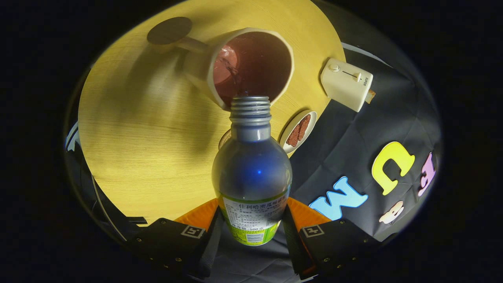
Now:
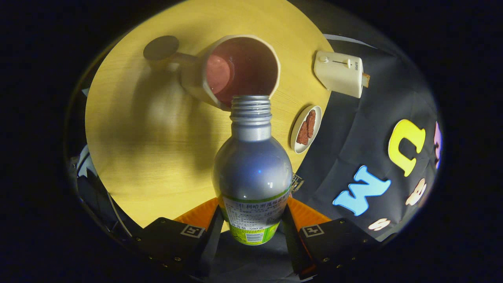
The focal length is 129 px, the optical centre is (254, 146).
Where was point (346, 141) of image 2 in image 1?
[333, 149]
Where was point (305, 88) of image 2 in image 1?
[306, 92]
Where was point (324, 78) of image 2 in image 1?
[328, 85]
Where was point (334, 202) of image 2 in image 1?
[310, 205]
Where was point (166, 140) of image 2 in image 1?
[156, 124]
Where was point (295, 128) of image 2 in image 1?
[288, 129]
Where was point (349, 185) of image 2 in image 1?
[328, 192]
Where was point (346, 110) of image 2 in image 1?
[340, 120]
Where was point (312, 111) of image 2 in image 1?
[307, 116]
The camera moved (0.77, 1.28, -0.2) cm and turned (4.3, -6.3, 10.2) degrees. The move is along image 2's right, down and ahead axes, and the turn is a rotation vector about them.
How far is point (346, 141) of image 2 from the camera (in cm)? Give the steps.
Match in image 1: (333, 149)
Lens distortion: too large to triangulate
Estimated depth ≈ 58.3 cm
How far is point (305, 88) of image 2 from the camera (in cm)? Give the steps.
Match in image 1: (306, 92)
Lens distortion: too large to triangulate
Estimated depth ≈ 36.9 cm
